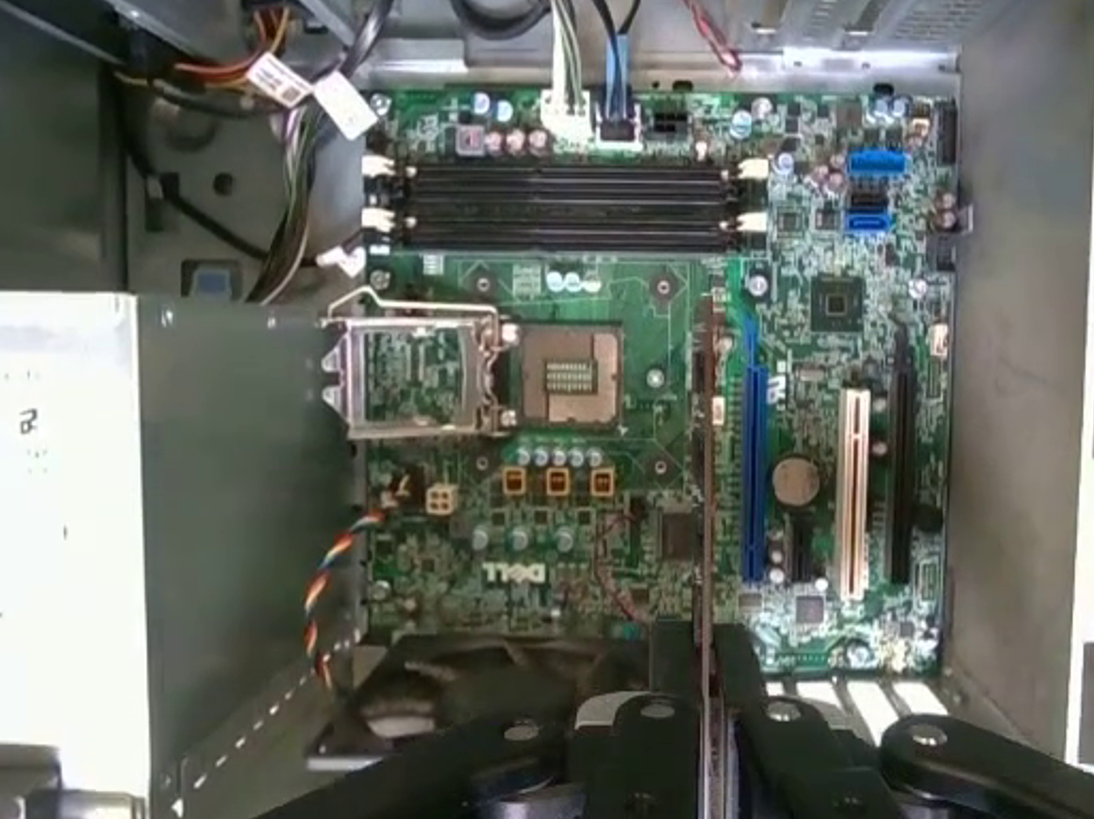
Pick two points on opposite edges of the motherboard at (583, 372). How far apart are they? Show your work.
Physical span ≈ 24.5 cm
Edge pixels: (345, 362), (947, 389)
Apparent span = √((947 - 345)² + (389 - 362)²) = 603 px
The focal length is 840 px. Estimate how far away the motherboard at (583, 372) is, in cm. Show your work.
Depth = focal length × physical span / apparent span = 840 × 24.5 / 603 = 34.1 cm
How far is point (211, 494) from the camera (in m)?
0.247
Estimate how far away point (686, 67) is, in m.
0.352
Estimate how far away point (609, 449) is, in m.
0.354
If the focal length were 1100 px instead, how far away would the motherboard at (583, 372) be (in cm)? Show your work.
Depth = focal length × physical span / apparent span = 1100 × 24.5 / 603 = 44.7 cm
